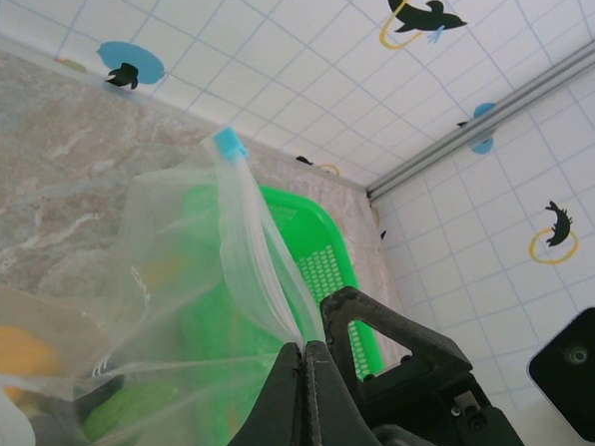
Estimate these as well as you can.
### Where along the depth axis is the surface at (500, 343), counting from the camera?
29.1 in

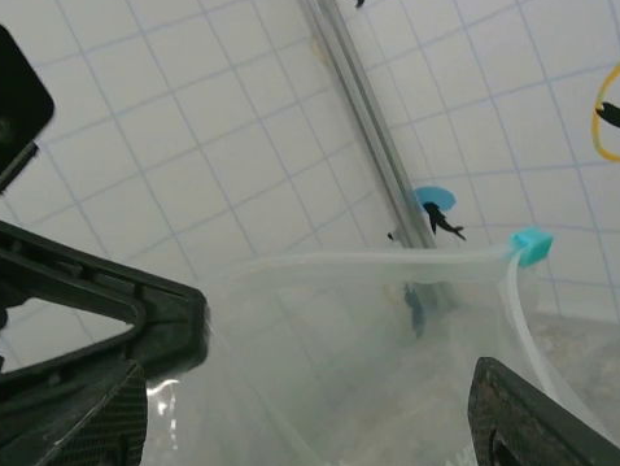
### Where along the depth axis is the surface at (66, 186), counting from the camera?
21.3 in

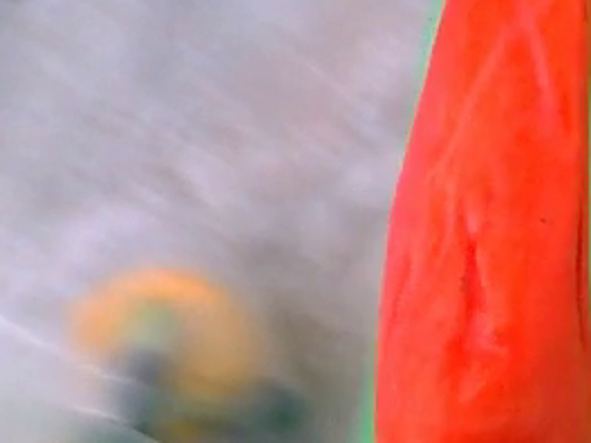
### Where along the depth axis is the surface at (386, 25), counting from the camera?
16.6 in

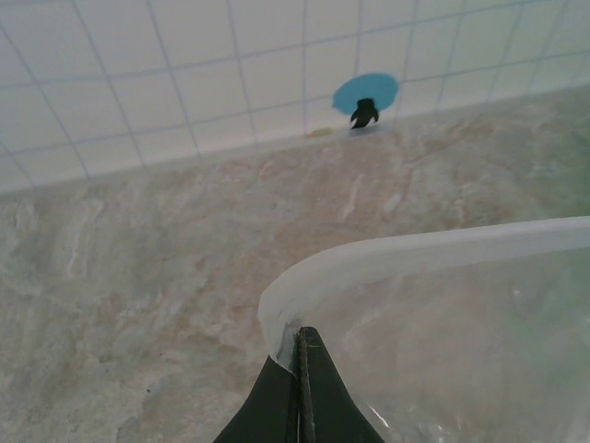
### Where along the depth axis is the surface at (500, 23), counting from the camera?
17.3 in

